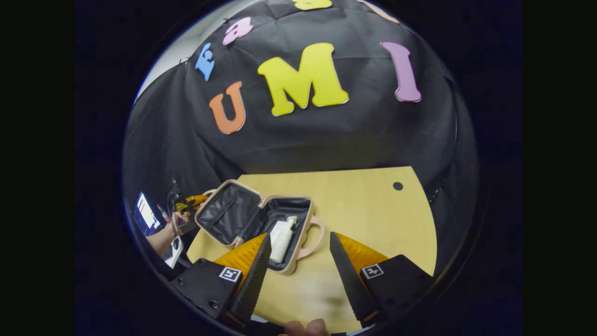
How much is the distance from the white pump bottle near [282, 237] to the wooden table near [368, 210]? 35.6 cm
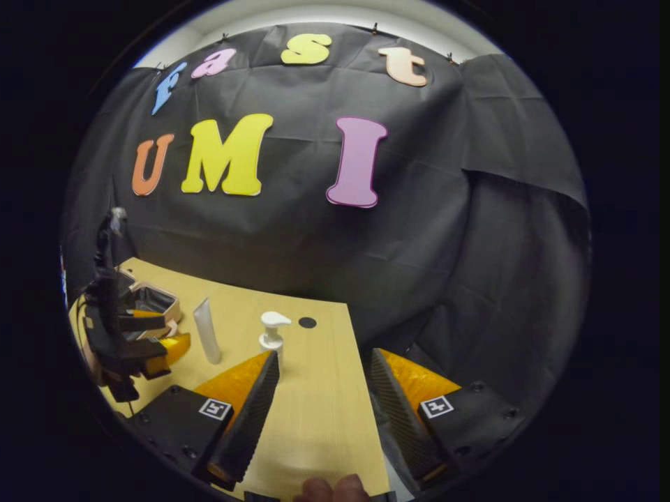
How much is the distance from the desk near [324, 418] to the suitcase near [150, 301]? 63.0 cm
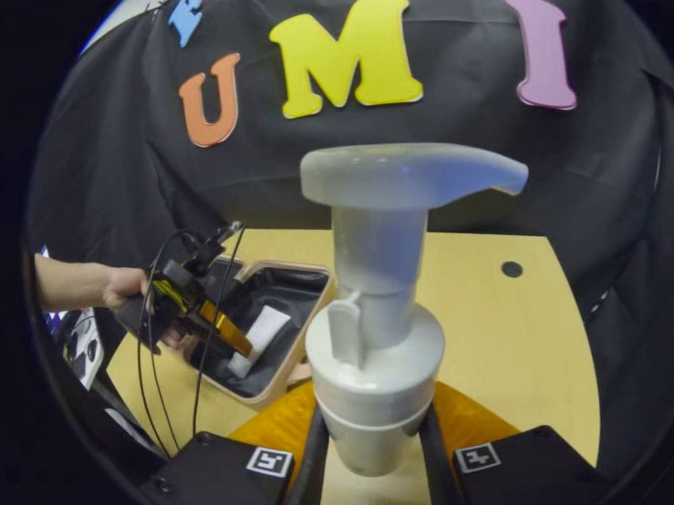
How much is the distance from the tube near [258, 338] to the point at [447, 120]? 66.5 cm
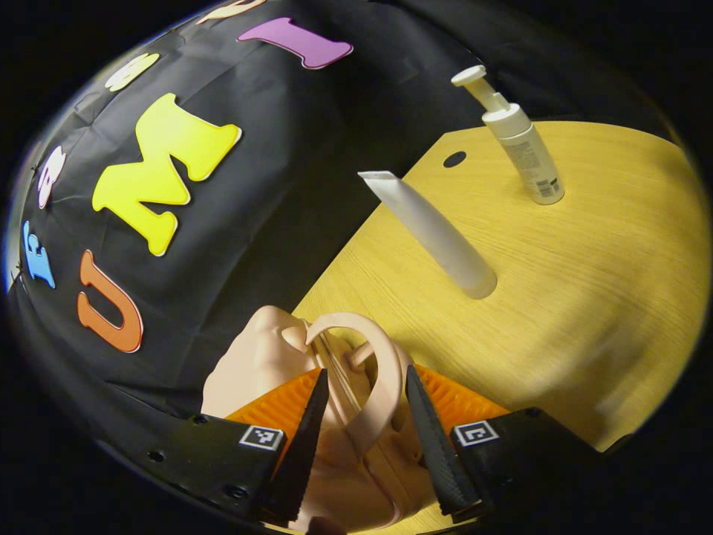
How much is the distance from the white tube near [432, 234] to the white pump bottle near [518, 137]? 14.6 cm
